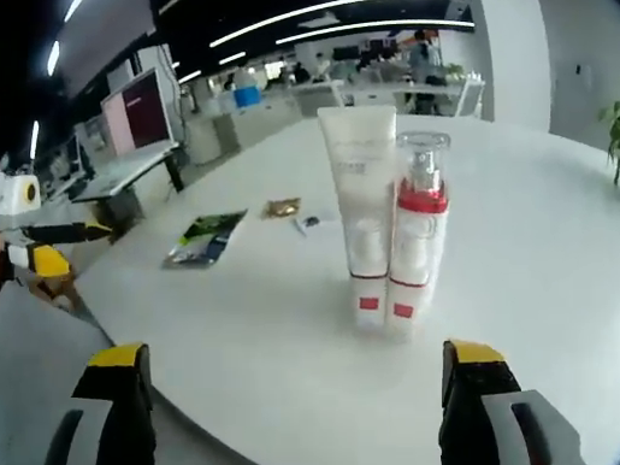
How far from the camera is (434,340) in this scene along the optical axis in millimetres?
202

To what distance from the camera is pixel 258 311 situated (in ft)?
0.89

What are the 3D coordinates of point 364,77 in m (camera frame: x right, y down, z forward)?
(0.993, -2.734, 3.855)

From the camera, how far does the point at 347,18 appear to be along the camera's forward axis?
3636 millimetres

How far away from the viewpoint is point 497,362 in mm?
68

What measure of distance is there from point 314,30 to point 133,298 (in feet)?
18.11

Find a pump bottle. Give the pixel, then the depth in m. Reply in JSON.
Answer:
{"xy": [415, 234], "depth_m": 0.148}

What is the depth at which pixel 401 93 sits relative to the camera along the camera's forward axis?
231.5cm

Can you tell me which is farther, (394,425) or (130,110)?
(130,110)

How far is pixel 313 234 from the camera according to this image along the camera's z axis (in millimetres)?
376

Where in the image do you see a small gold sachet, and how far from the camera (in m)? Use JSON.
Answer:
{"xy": [283, 205], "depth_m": 0.464}

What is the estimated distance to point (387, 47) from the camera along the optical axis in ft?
12.45

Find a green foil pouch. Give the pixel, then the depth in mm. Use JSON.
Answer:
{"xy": [204, 237], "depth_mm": 418}

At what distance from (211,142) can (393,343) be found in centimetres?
372.0

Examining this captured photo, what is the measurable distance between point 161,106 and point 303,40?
16.569 ft

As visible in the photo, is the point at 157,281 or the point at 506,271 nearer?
the point at 506,271

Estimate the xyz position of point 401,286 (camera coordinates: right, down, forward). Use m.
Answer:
(0.064, 0.037, 0.167)

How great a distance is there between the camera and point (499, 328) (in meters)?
0.19

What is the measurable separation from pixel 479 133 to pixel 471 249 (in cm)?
66.3

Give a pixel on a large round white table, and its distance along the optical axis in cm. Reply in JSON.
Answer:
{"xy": [276, 354], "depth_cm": 22.3}

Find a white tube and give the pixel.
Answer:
[356, 222]

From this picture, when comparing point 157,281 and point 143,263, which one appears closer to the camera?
point 157,281
